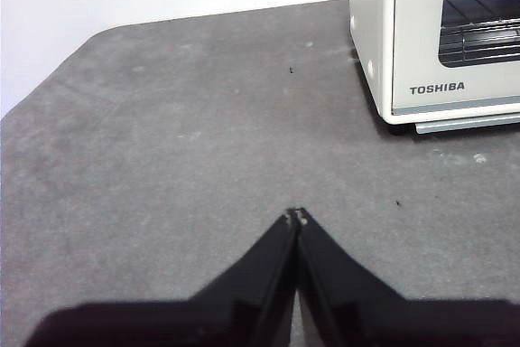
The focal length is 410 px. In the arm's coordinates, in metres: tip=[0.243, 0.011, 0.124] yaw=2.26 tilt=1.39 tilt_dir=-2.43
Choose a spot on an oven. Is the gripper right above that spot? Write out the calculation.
Oven: pixel (436, 51)
Going straight down, the gripper lands: below the picture
Gap right in the picture ≈ 0.102 m
Gap up in the picture ≈ 0.202 m
Picture right, in the arm's axes = (cos(yaw), sin(yaw)) = (cos(2.26), sin(2.26)) = (-0.636, 0.772)
Picture up, in the arm's axes = (-sin(yaw), cos(yaw)) = (-0.772, -0.636)
Move = gap right · picture right + gap up · picture up = 0.102 · (-0.636, 0.772) + 0.202 · (-0.772, -0.636) = (-0.221, -0.050) m
Goal = tip + move = (0.243, 0.011) + (-0.221, -0.050) = (0.022, -0.039) m
Length of the move = √((-0.221)² + (-0.050)²) = 0.227 m
Lined up (within 0.02 m)? 0.227 ≥ 0.02, so no
